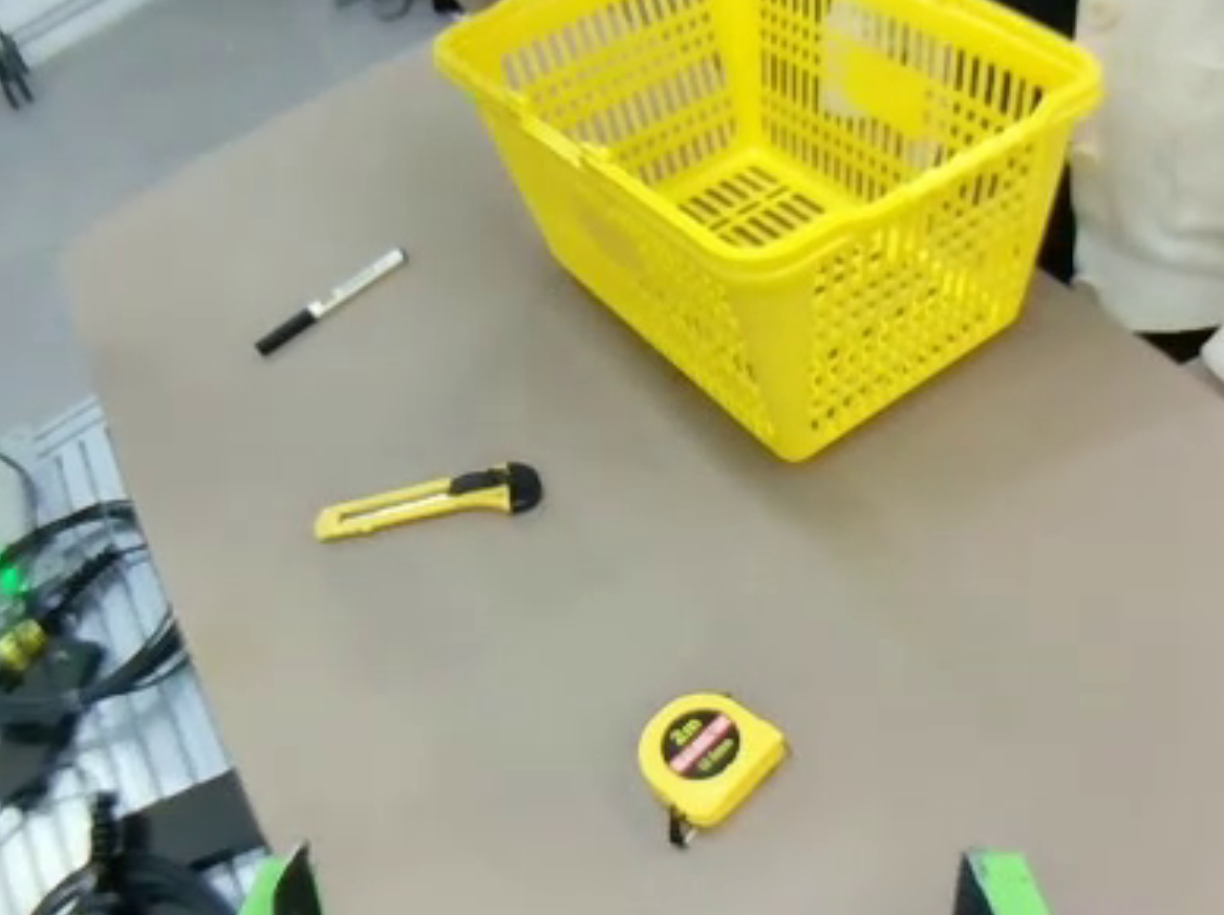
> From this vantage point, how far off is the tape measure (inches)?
Approximately 21.0 inches.
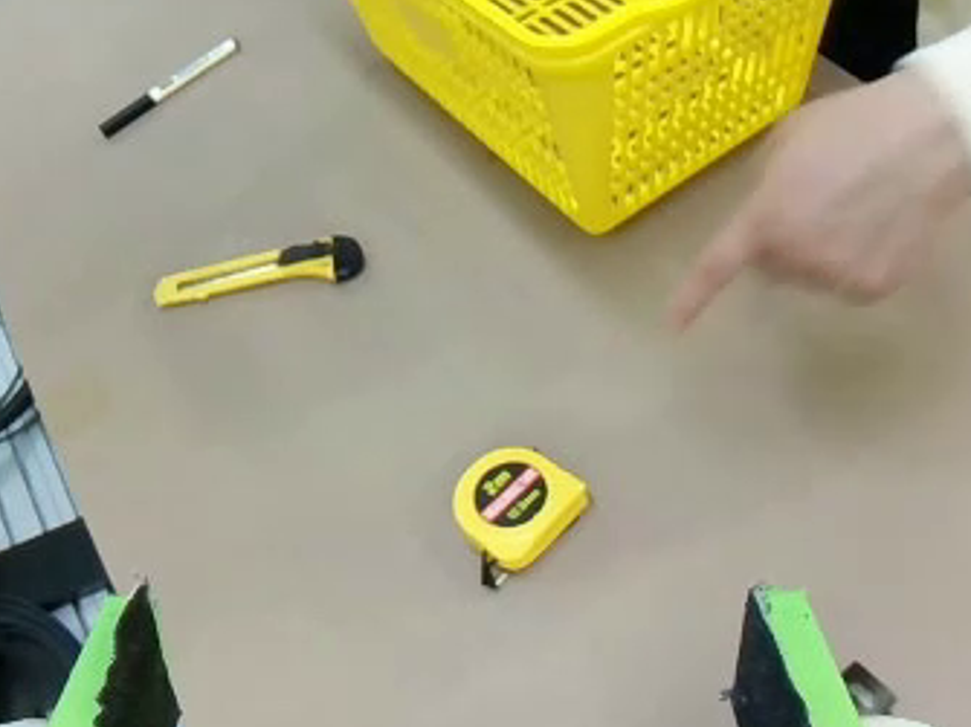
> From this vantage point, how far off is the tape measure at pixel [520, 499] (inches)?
Approximately 21.0 inches.
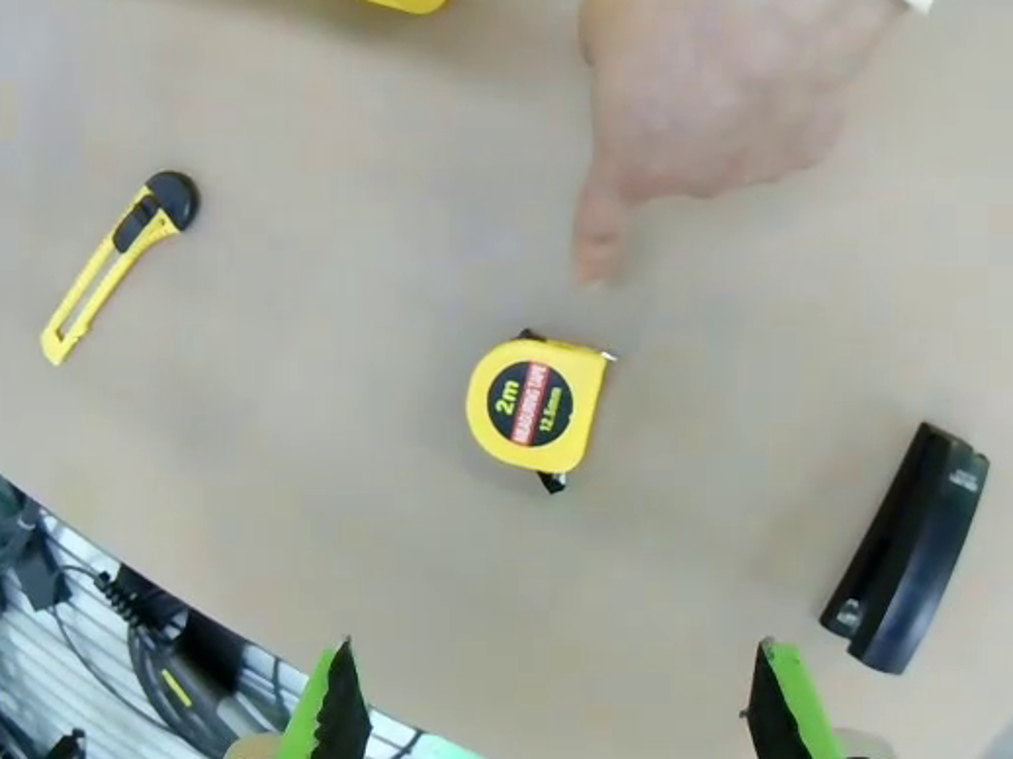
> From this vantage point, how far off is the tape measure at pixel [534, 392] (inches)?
Approximately 12.3 inches.
